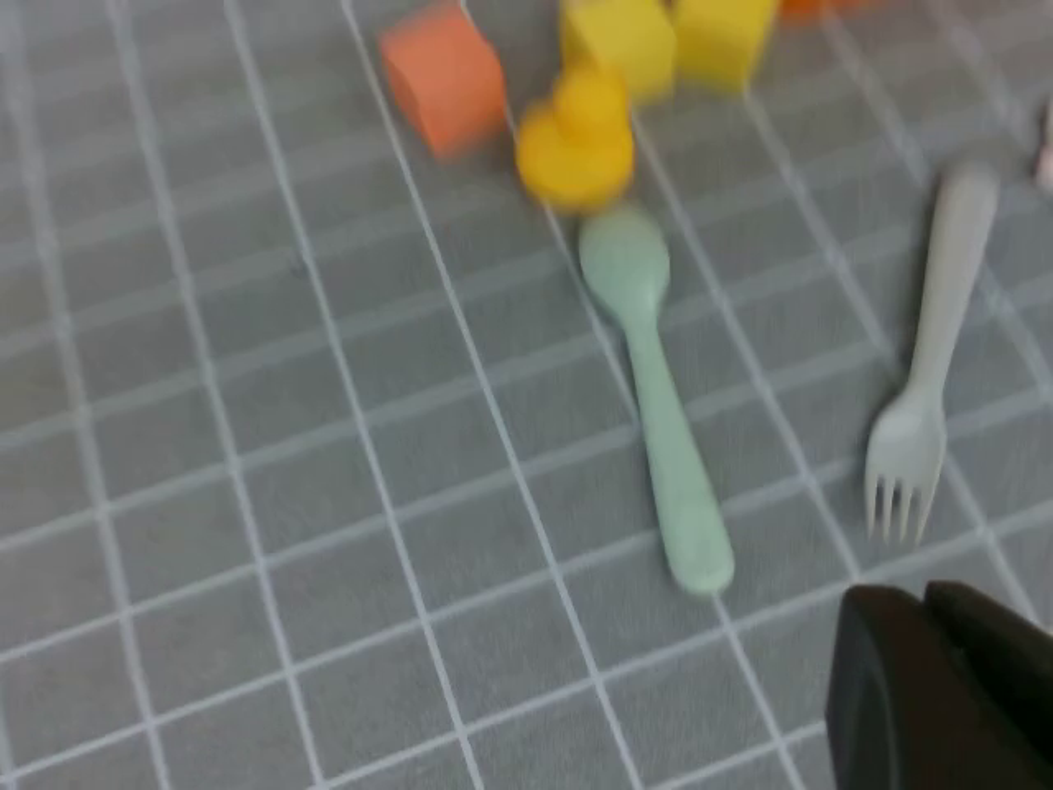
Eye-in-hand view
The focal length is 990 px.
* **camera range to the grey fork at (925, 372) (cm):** 38.4
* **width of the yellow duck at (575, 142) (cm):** 4.7
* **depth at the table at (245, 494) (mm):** 383
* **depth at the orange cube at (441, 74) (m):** 0.405
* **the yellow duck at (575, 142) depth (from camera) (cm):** 40.4
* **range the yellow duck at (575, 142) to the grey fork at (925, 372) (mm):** 165
